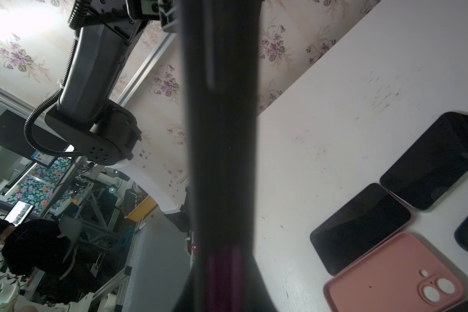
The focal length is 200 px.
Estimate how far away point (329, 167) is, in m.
0.42
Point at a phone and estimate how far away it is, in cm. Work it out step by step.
Pixel: (372, 217)
Edge pixels: (319, 256), (395, 198)
Span in pixels = √((395 - 319)² + (256 - 198)²) = 96 px
True span ≈ 14.3 cm
Depth = focal length × true span / span in pixels = 200 × 14.3 / 96 = 29.8 cm
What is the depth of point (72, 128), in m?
0.34
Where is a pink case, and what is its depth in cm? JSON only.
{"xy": [382, 283], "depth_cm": 27.0}
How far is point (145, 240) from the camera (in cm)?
86.1
